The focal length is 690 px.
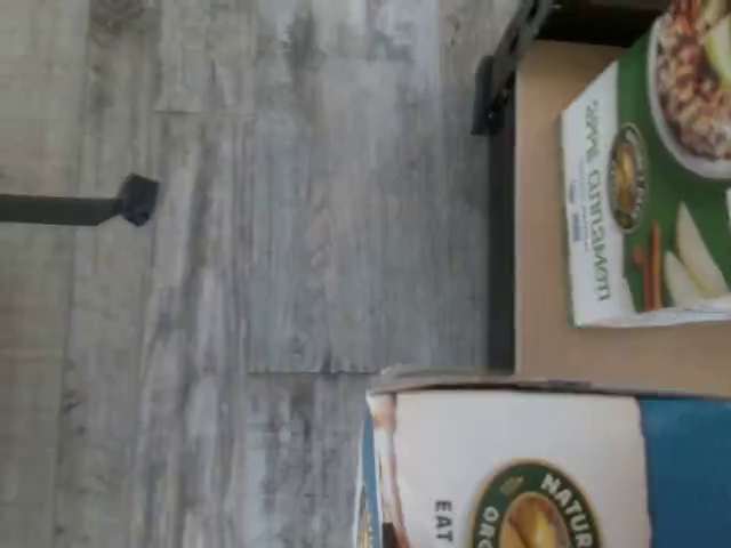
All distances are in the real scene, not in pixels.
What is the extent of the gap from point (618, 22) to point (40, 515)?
1.489ft

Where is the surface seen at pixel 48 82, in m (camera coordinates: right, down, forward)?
(-0.224, -0.140, 0.476)

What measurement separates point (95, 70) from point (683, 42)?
380 millimetres

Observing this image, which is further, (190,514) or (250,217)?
(250,217)

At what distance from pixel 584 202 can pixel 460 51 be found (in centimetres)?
18.9

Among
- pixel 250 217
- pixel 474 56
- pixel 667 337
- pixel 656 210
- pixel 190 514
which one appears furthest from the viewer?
pixel 474 56

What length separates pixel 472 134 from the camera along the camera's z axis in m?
0.491

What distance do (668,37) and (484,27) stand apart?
9.44 inches

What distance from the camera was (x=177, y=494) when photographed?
1.446ft

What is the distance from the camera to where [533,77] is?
41.4 cm

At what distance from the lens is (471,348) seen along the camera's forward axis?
0.469m

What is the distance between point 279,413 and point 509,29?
0.281 meters

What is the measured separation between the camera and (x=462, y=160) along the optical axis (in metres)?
0.488

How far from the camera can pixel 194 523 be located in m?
0.439

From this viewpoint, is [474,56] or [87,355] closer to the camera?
[87,355]

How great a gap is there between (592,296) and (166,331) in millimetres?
269

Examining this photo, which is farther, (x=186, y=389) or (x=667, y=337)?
(x=186, y=389)

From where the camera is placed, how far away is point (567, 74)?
416 mm

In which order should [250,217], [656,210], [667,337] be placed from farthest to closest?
1. [250,217]
2. [667,337]
3. [656,210]

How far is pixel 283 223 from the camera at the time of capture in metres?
0.471

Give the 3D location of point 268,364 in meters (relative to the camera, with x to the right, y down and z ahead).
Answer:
(-0.070, 0.052, 0.456)

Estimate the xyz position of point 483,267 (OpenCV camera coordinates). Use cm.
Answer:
(7.6, -1.3, 47.8)

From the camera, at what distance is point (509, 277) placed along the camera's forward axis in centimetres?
41.4
